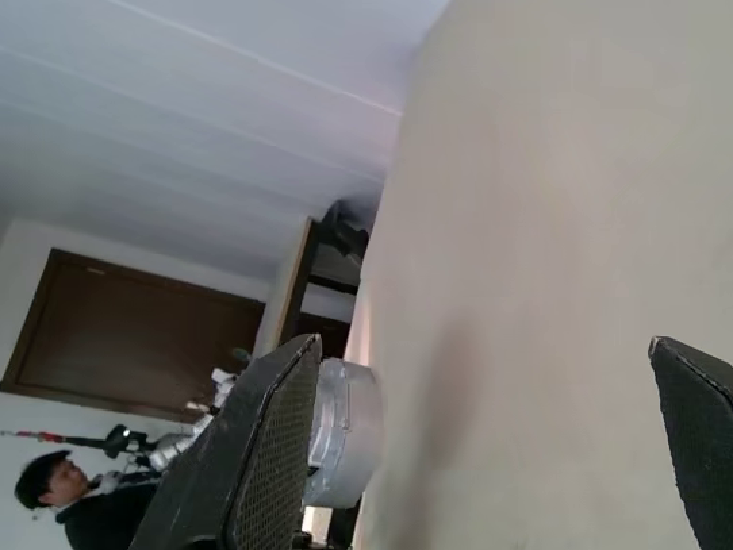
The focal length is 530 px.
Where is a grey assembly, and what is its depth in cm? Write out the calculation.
Location: (344, 431)
Edges: (336, 509), (356, 364)
Size in pixels = sqrt((356 - 336)^2 + (509 - 364)^2) = 146 px
True size ≈ 8.7 cm
Distance from the camera = focal length * true size / size in pixels = 530 * 8.7 / 146 = 31.6 cm
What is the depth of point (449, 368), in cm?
39.1
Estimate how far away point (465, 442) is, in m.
0.335
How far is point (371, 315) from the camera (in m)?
0.637
